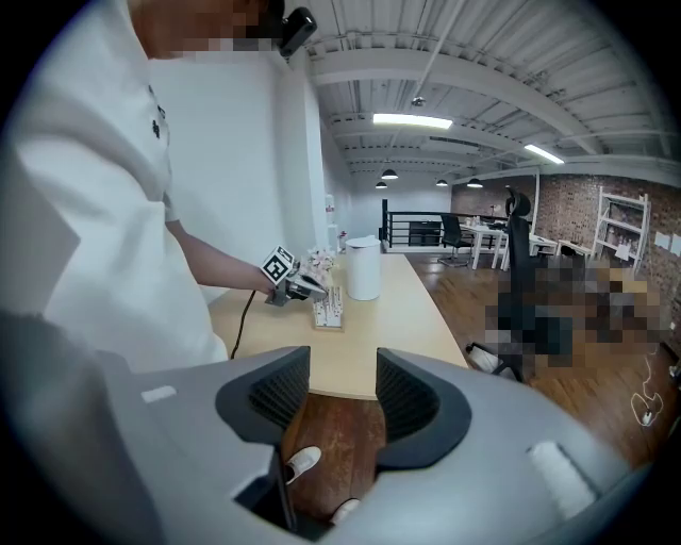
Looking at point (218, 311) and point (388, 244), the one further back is point (388, 244).
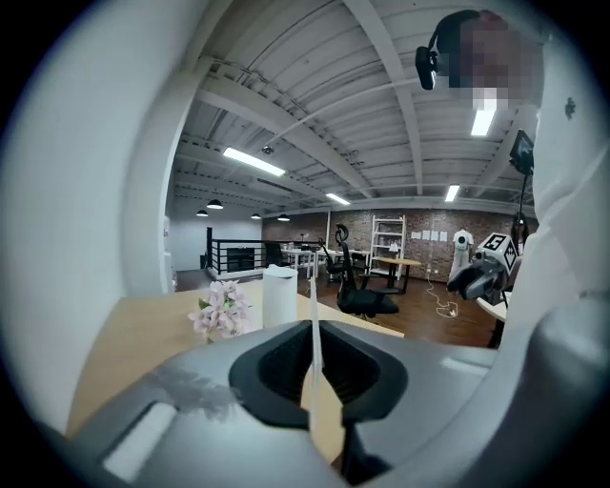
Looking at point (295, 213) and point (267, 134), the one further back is point (295, 213).
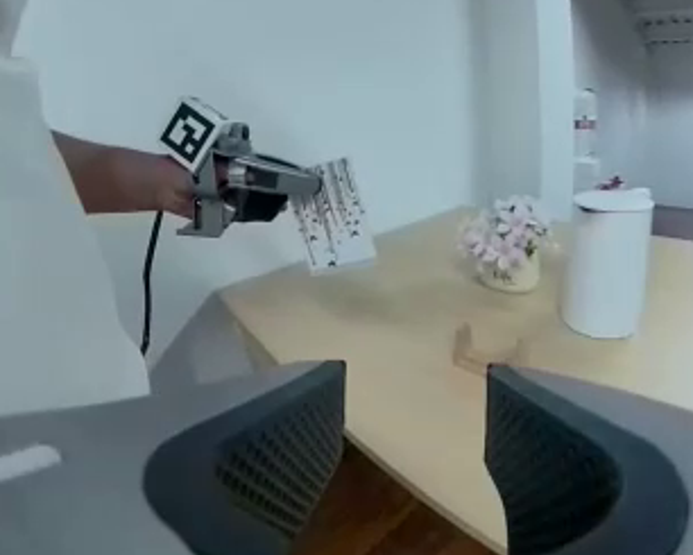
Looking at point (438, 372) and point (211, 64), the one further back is point (211, 64).
